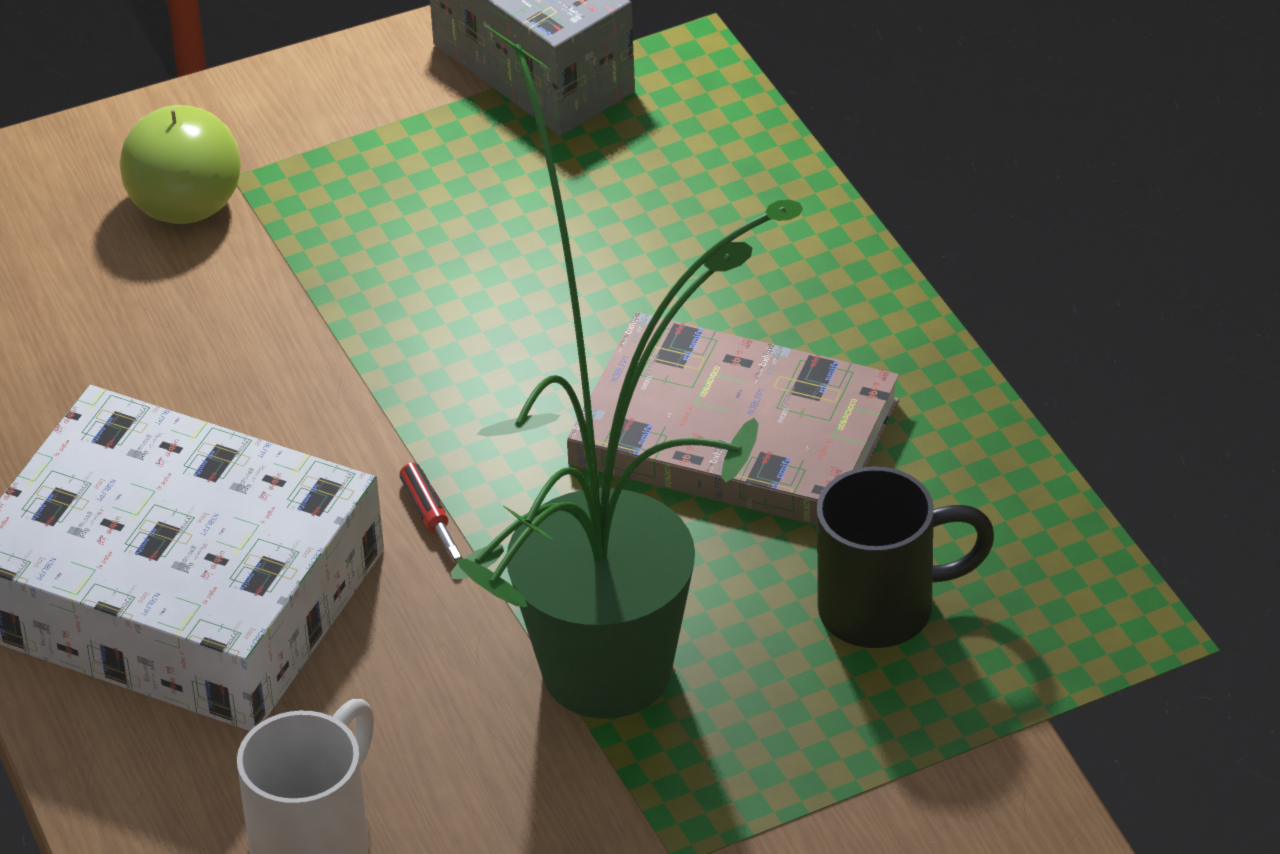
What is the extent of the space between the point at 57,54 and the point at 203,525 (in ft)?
6.133

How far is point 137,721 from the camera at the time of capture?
2691 millimetres

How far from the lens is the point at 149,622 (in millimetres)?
2660

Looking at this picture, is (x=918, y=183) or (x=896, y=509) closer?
(x=896, y=509)

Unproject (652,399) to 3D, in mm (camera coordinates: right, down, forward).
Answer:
(8, -17, 2833)

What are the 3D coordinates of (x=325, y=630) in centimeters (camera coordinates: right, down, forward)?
(-18.3, 11.9, 273.3)

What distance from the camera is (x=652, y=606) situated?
261.0 centimetres

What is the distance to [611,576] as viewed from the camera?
2627 mm

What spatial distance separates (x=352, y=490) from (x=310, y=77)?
0.452m

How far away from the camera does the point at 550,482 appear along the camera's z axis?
2499 mm

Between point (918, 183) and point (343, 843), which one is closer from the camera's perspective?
point (343, 843)

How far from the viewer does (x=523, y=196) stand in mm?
2999

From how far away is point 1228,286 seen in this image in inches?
166.35

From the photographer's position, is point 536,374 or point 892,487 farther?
point 536,374

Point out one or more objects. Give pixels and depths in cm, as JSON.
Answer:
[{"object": "box", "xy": [180, 555], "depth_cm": 269.6}, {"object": "mug", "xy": [884, 555], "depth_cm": 265.7}]

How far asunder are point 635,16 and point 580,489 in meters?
1.765

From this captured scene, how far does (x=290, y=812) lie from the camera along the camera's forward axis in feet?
8.363

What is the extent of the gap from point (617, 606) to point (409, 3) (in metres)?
2.013
